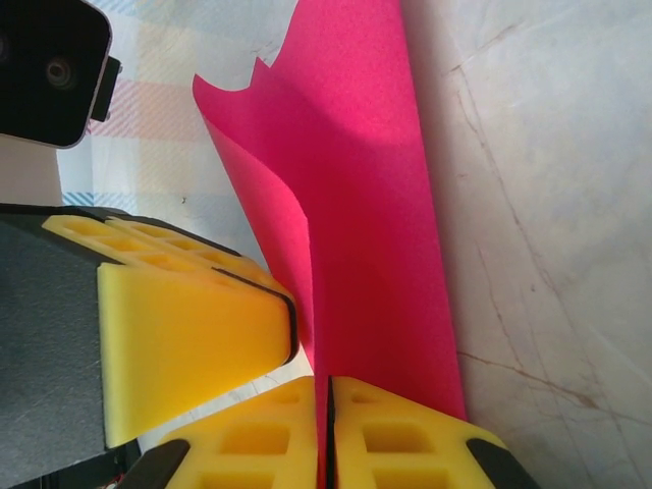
in gripper-cam coordinates, is the paper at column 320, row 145 an up move or a down move?
a. up b. down

a. up

Still short of the paper after the jaws advance 0.02 metres straight ahead?
a. Yes b. No

a. Yes

What's the horizontal offset of the paper from the tool tip in this view?

0.002 metres left

